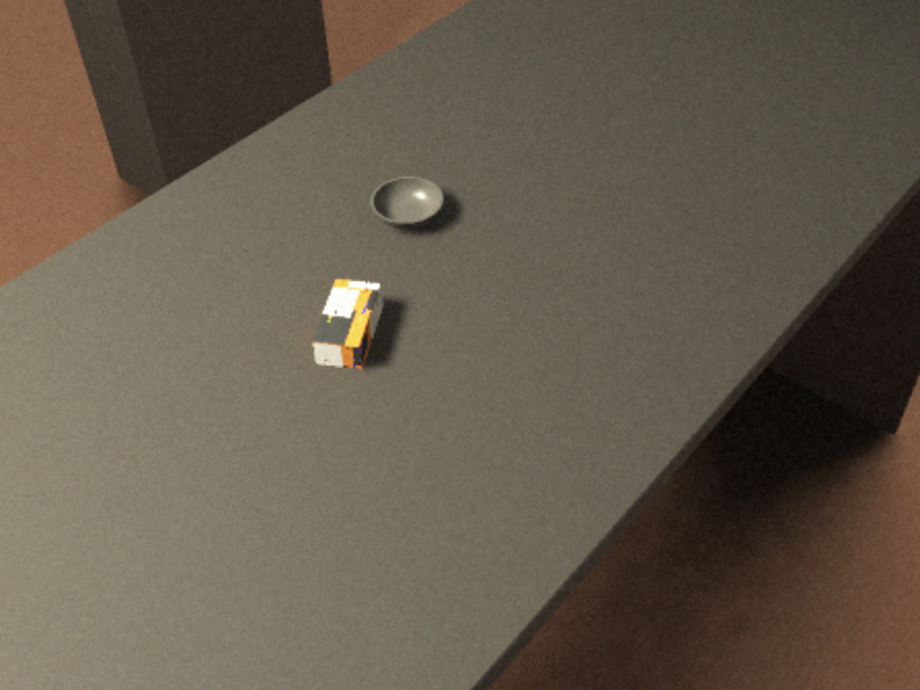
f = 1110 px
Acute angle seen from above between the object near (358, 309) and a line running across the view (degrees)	79
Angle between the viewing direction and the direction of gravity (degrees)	43
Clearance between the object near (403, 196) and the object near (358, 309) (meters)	0.11
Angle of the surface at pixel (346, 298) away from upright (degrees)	90
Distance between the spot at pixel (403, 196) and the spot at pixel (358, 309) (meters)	0.22
